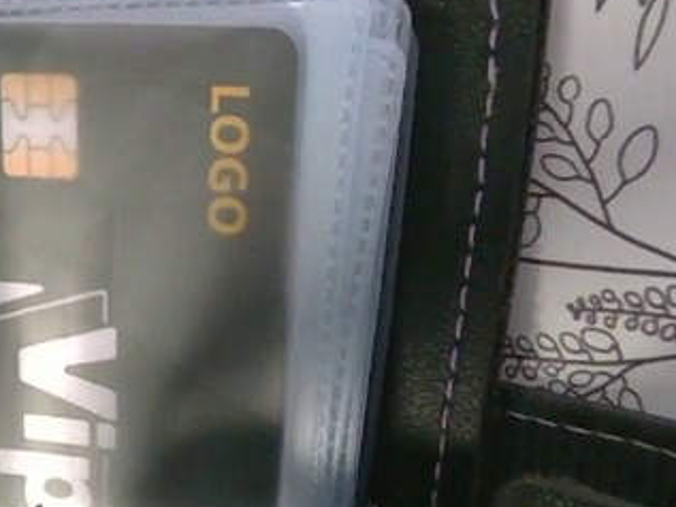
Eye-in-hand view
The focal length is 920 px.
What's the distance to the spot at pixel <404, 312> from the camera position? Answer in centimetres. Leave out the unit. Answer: 9.1
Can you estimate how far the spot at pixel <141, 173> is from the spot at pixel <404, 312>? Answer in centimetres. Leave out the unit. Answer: 3.0
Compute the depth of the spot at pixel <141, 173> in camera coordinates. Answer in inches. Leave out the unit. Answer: 3.7
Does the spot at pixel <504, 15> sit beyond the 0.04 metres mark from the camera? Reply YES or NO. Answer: YES
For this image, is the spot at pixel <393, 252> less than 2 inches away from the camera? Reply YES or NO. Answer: NO
